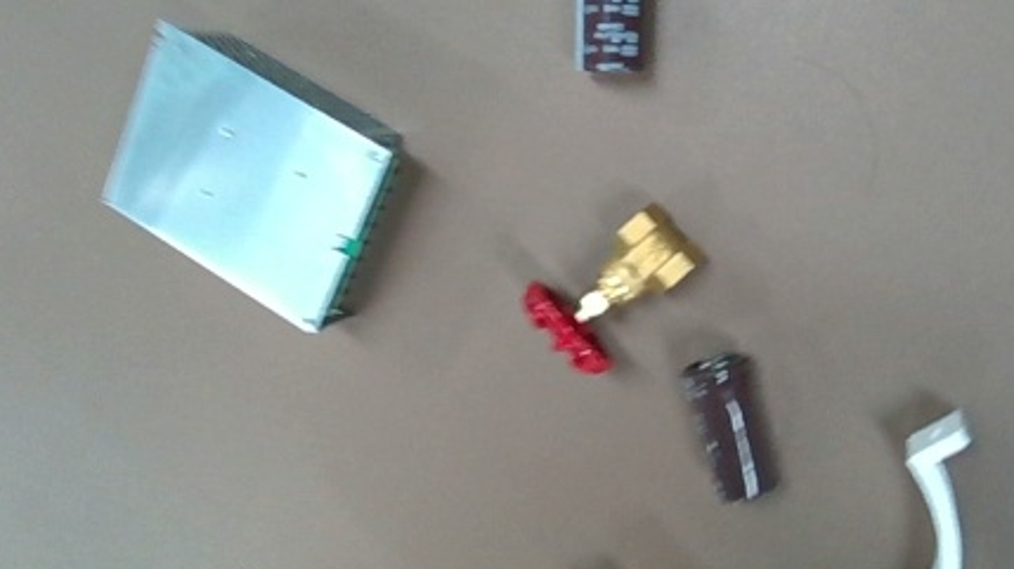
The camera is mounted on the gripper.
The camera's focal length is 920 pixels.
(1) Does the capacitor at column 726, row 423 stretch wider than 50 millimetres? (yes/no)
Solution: no
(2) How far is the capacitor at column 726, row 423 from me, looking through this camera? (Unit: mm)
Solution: The depth is 404 millimetres.
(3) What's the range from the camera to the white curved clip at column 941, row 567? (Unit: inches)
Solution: That's 15.3 inches.
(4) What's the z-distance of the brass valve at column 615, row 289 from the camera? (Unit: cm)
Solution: Maybe 40.2 centimetres.
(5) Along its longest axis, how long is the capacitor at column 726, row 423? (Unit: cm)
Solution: Somewhere around 6.4 centimetres.
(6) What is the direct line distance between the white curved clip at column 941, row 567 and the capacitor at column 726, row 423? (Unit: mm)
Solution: Roughly 109 millimetres.
